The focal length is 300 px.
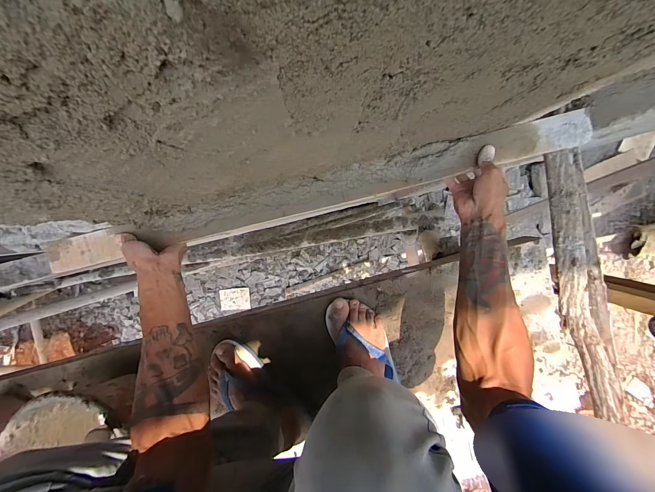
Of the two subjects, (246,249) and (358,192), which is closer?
(358,192)

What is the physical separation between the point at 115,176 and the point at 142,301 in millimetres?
259

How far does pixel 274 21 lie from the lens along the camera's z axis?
11.8cm

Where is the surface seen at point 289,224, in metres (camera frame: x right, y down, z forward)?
(-0.305, -0.171, 2.443)

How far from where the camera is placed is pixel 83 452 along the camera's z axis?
1.094ft

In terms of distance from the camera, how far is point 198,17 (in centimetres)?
11.0

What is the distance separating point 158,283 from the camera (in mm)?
456

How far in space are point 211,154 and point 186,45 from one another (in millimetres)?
141

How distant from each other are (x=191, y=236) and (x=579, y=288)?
76.7 cm

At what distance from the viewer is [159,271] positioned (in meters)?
0.465

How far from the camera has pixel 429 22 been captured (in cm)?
14.4

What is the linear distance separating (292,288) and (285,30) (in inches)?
101.19

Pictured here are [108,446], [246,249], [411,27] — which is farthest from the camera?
[246,249]

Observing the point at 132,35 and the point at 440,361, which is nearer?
the point at 132,35

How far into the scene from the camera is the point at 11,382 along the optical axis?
697mm

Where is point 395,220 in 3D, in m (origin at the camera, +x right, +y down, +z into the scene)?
(0.226, -0.085, 1.003)

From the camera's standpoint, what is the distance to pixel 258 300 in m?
2.642

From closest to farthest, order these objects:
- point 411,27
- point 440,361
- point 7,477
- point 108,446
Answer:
1. point 411,27
2. point 7,477
3. point 108,446
4. point 440,361

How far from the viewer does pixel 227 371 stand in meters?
0.621

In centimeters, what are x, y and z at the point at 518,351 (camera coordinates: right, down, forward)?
(24.4, 13.5, 38.6)

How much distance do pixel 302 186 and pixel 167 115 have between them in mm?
327

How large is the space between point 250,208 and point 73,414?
1.861 ft

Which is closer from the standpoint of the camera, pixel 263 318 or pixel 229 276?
pixel 263 318
